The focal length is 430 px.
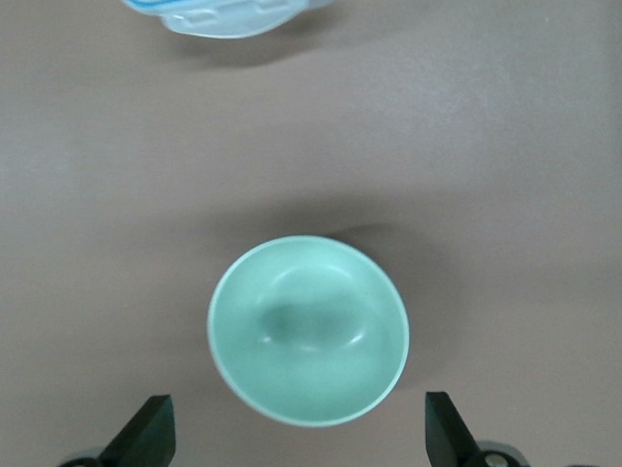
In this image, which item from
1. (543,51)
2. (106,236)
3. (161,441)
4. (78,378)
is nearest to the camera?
(161,441)

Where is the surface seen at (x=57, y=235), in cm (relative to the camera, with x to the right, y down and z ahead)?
(-20.3, 0.2, 34.8)

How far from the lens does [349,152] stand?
30.1 cm

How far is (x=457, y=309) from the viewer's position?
0.309 m

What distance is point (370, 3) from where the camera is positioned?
0.277m

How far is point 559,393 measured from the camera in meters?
0.304

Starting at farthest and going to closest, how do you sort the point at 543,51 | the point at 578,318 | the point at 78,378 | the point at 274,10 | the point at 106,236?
the point at 78,378, the point at 106,236, the point at 578,318, the point at 543,51, the point at 274,10

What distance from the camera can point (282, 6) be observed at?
0.224 meters

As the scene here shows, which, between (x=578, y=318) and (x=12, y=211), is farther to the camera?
(x=12, y=211)

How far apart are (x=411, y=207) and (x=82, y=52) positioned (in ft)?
0.857

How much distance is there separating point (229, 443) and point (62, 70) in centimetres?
32.1

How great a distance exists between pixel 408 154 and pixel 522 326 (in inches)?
5.90

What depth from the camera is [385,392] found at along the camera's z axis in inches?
10.97

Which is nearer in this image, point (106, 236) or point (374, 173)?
point (374, 173)

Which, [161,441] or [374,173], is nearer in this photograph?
[161,441]

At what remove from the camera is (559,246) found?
287 millimetres

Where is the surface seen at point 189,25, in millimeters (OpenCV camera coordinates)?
(-66, -112, 236)

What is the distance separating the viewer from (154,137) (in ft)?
1.048

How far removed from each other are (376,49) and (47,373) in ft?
1.243

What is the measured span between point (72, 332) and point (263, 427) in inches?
7.10

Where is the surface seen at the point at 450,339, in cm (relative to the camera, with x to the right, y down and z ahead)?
(10.4, 7.9, 31.3)

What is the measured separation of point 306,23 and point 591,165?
211 millimetres

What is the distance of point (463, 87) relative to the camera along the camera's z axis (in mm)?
278
